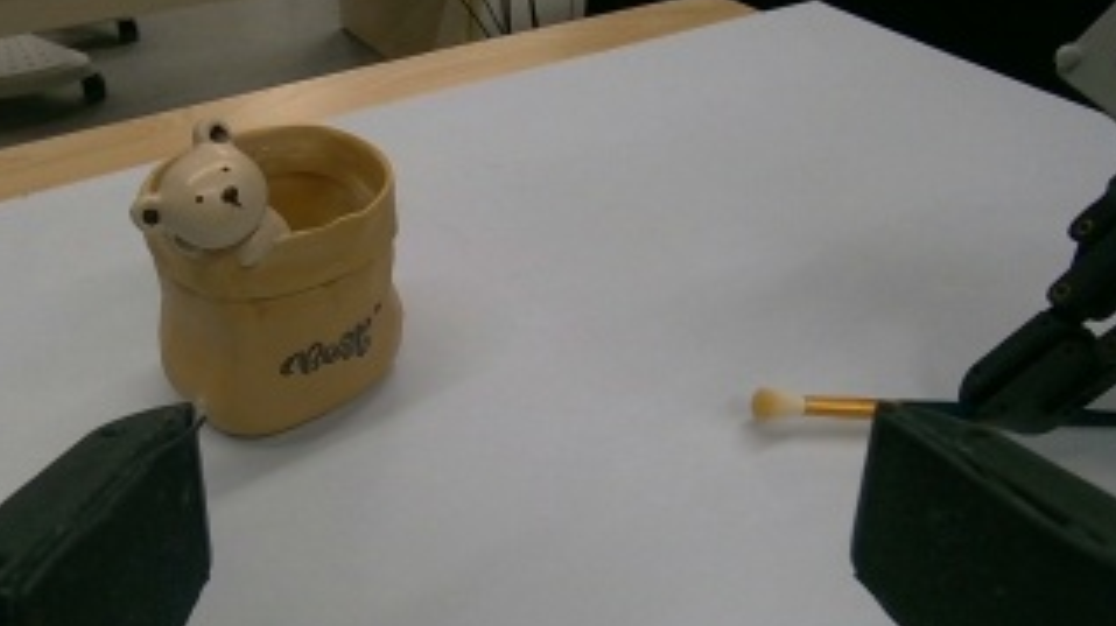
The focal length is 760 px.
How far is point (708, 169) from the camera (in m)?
0.407
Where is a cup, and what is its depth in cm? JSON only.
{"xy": [281, 292], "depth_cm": 22.2}
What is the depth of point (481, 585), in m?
0.223
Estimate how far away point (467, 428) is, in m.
0.268
